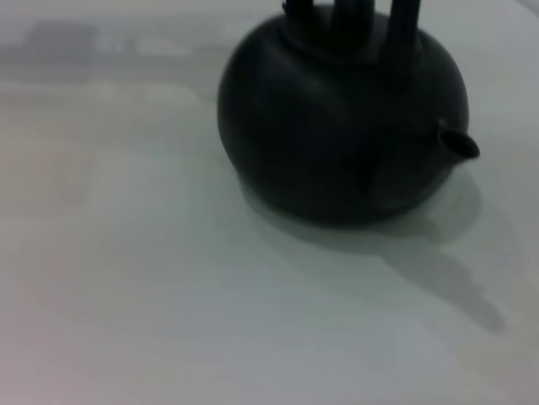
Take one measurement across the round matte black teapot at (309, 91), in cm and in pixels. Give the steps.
Actual size ≈ 11.7 cm
Opposite edges: (219, 112), (451, 59)
Apparent size = √((451 - 219)² + (112 - 59)²) = 238 px
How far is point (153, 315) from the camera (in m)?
0.262
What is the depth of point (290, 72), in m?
0.272
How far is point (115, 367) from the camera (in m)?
0.239
